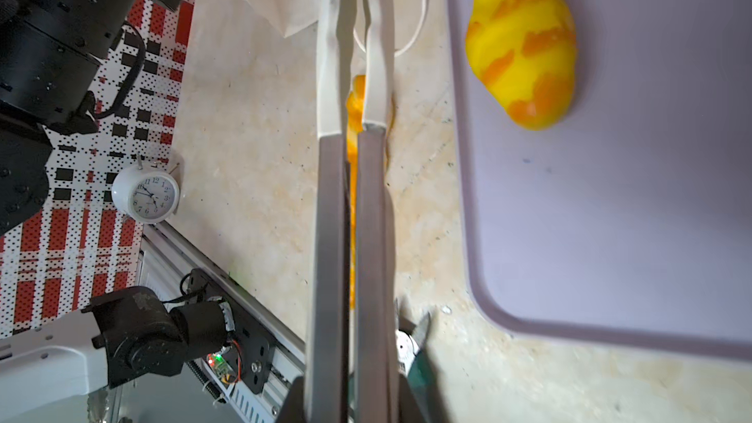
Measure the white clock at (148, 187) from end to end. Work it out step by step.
Physical size ≈ 8.1 cm
Edge pixels: (132, 217), (159, 168)
Apparent size = sqrt((159 - 132)^2 + (217 - 168)^2) = 56 px
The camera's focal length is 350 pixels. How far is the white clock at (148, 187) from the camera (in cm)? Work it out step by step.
Distance from the camera = focal length * physical size / apparent size = 350 * 8.1 / 56 = 50.6 cm
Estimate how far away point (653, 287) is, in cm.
19.3
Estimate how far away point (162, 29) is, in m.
0.595
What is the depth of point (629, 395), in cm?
19.9
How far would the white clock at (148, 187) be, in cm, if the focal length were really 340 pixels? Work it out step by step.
Distance from the camera = focal length * physical size / apparent size = 340 * 8.1 / 56 = 49.2 cm
